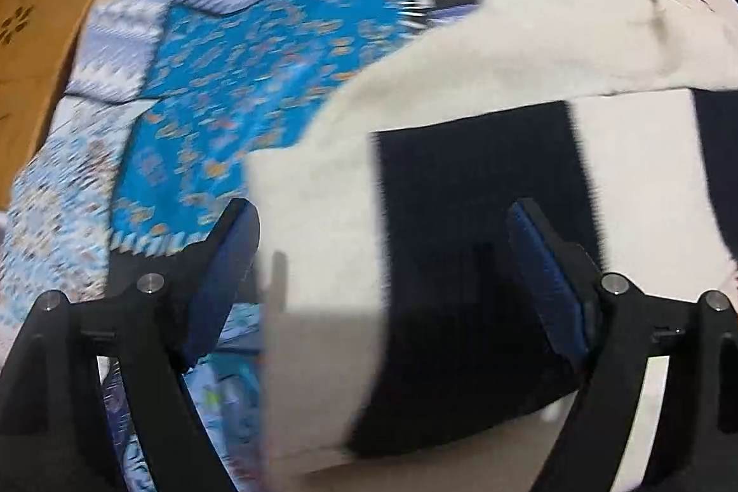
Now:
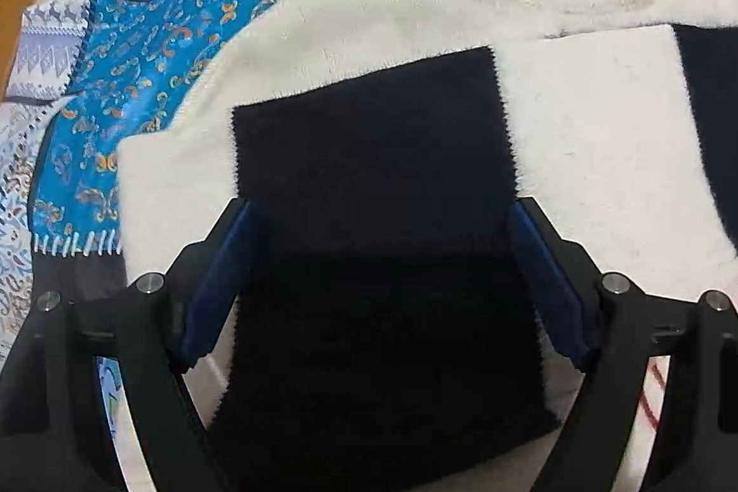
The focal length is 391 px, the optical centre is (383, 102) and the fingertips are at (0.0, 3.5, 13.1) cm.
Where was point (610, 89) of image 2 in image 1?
[646, 136]
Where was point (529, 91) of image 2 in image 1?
[594, 136]
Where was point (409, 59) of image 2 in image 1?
[508, 105]
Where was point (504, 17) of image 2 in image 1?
[574, 78]
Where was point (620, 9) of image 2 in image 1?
[656, 75]
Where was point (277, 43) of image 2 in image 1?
[399, 81]
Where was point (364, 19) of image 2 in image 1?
[472, 70]
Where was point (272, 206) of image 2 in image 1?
[408, 218]
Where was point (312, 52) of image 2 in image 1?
[430, 92]
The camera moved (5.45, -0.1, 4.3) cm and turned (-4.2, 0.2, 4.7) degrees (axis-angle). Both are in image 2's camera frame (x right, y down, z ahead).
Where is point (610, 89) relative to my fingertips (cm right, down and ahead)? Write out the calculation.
Match in image 1: (646, 136)
Lens distortion: too large to triangulate
Estimated depth: about 13.9 cm
Right of the camera: about 9.1 cm
Down from the camera: about -0.5 cm
From the fingertips = (right, down, depth) - fingertips = (9.1, -0.5, 13.9) - (0.0, 3.5, 13.1) = (9.1, -4.0, 0.8) cm
Between the fingers? no
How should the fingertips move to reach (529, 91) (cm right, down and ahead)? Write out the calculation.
Match in image 1: (594, 136)
Lens distortion: too large to triangulate
Estimated depth: about 13.9 cm
Right of the camera: about 5.4 cm
Down from the camera: about -0.4 cm
From the fingertips = (right, down, depth) - fingertips = (5.4, -0.4, 13.9) - (0.0, 3.5, 13.1) = (5.4, -3.9, 0.8) cm
Between the fingers? no
